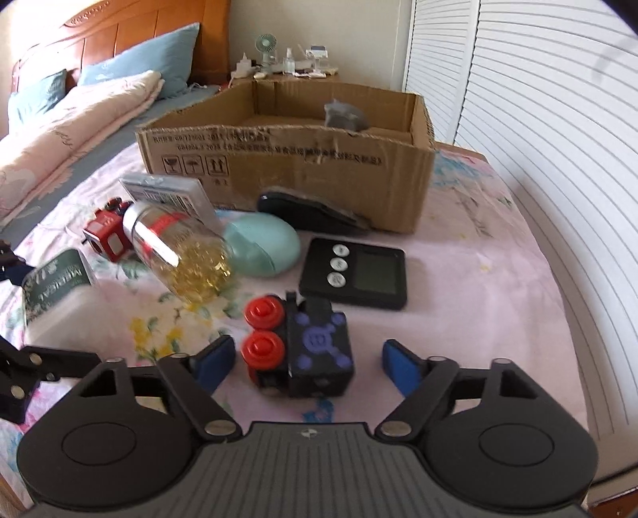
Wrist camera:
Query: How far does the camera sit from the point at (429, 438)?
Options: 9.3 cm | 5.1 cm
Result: 5.1 cm
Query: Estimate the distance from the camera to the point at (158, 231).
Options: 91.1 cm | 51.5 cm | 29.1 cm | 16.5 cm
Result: 16.5 cm
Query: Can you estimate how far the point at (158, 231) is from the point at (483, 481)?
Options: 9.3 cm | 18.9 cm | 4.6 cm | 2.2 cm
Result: 18.9 cm
